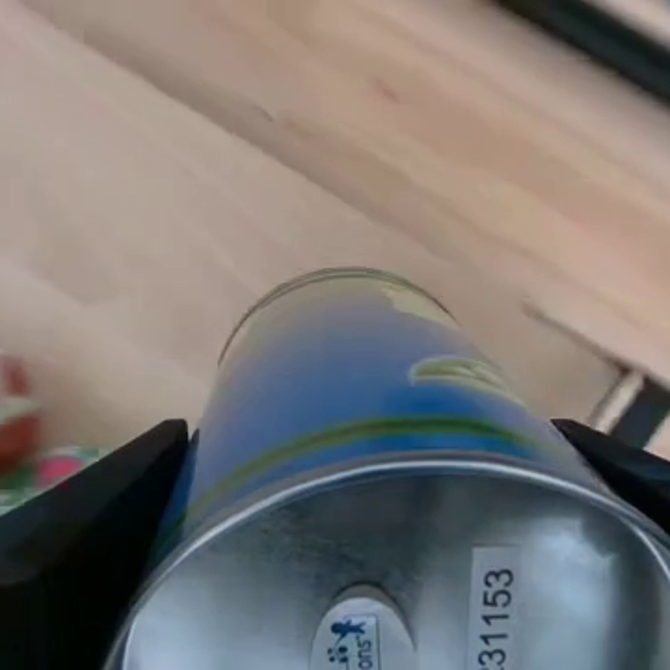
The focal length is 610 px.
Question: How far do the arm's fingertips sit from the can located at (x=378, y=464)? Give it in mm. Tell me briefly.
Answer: From the end effector fingertips to the can located at (x=378, y=464) it is 52 millimeters.

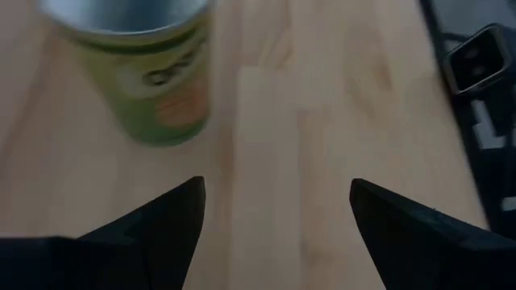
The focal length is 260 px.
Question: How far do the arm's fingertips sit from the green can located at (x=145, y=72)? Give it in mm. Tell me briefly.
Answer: From the end effector fingertips to the green can located at (x=145, y=72) it is 76 millimeters.

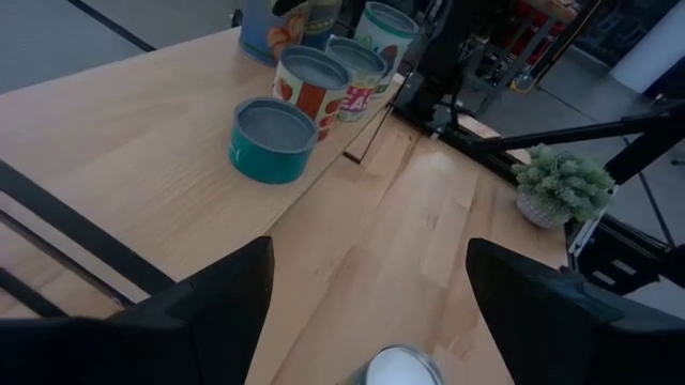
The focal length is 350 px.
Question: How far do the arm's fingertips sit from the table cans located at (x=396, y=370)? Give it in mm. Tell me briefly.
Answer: From the end effector fingertips to the table cans located at (x=396, y=370) it is 192 millimeters.

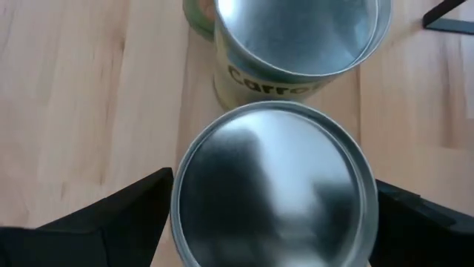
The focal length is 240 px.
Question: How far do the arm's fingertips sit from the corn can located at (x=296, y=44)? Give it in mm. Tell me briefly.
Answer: From the end effector fingertips to the corn can located at (x=296, y=44) it is 57 millimeters.

